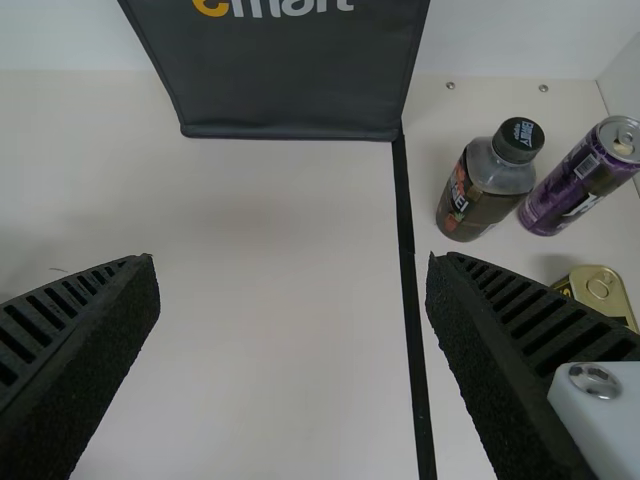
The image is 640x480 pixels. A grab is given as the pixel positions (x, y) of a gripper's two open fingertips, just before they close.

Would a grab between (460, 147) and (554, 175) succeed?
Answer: Yes

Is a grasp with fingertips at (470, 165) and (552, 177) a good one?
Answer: Yes

